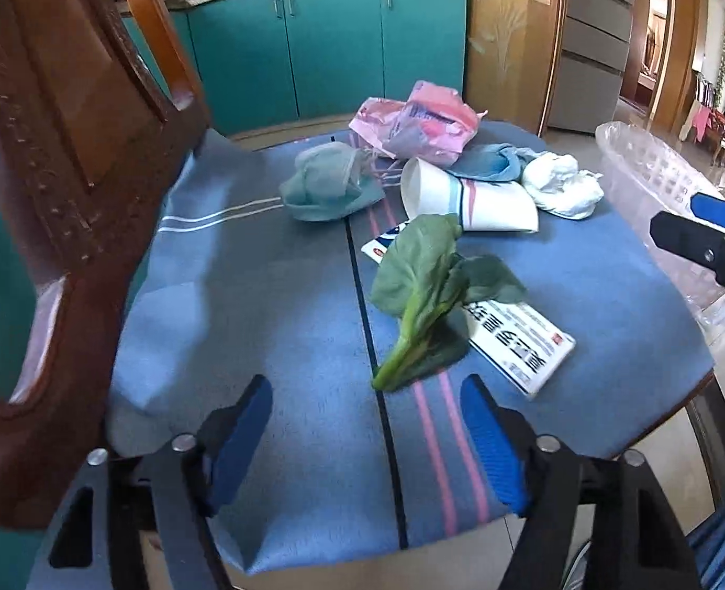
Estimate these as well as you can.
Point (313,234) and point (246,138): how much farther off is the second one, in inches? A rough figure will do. 44 inches
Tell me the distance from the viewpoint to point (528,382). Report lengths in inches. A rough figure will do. 5 inches
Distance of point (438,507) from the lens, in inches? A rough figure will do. 4 inches
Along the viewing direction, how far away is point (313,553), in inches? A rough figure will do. 4 inches
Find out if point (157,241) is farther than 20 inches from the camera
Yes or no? no
